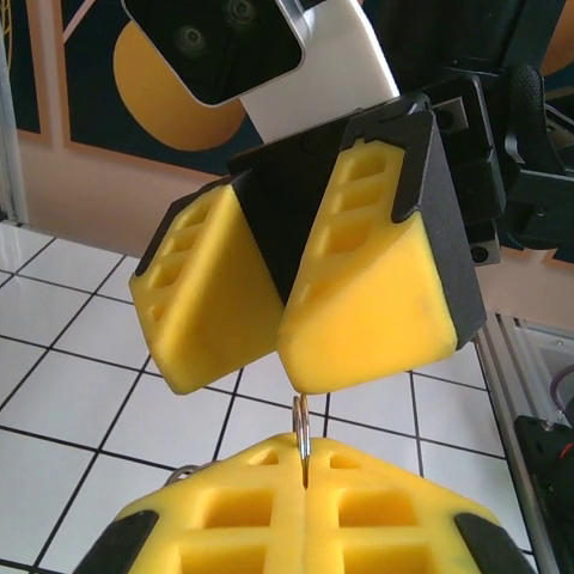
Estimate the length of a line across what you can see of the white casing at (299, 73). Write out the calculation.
Real size ≈ 4.5 cm
Opposite edges: (241, 97), (377, 42)
Size in pixels = √((377 − 241)² + (97 − 42)²) = 147 px
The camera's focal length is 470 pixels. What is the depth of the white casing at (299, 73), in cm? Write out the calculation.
Depth = focal length × real size / size in pixels = 470 × 4.5 / 147 = 14.4 cm
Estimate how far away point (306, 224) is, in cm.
16.6
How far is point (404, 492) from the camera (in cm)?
7.0
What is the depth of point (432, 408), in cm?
54.2
